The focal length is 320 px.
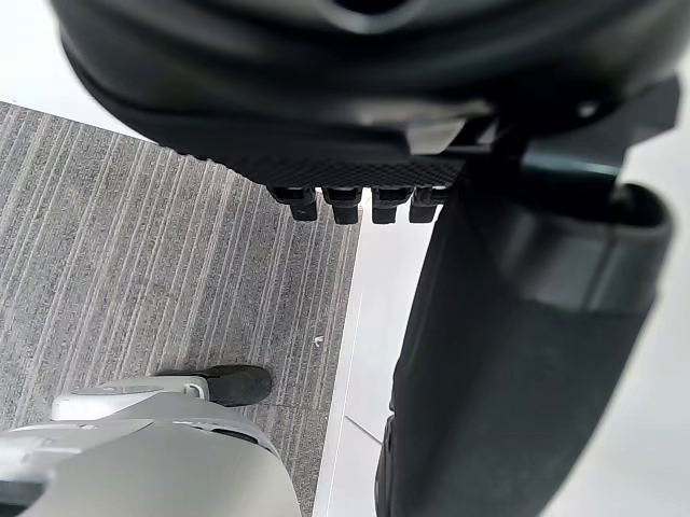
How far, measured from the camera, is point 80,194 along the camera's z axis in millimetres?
543

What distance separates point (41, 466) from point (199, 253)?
0.532 meters

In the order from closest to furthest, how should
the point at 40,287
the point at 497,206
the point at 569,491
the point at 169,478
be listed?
the point at 497,206, the point at 169,478, the point at 569,491, the point at 40,287

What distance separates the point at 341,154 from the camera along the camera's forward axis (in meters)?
0.058

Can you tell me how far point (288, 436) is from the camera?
0.574 m

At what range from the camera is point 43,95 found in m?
0.497

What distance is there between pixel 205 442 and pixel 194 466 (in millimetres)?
14

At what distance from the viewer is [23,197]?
1.695 ft

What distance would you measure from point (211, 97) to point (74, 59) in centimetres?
2.1

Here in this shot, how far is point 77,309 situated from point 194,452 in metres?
0.554

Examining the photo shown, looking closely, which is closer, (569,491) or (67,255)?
(569,491)

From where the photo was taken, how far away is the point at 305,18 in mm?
38

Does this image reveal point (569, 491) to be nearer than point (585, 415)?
No

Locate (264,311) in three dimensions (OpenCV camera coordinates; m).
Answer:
(-0.177, 0.070, 0.600)

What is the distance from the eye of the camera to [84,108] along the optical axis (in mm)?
520

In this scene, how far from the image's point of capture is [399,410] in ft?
0.204

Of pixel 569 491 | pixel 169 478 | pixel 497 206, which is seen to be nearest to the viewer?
pixel 497 206

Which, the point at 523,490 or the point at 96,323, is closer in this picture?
the point at 523,490

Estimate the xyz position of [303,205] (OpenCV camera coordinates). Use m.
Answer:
(-0.022, -0.027, 0.124)

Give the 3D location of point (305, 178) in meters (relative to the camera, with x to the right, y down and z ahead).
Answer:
(-0.013, -0.022, 0.075)

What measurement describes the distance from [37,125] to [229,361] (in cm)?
51.3

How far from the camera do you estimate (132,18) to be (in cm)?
4.0

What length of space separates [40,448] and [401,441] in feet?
0.420
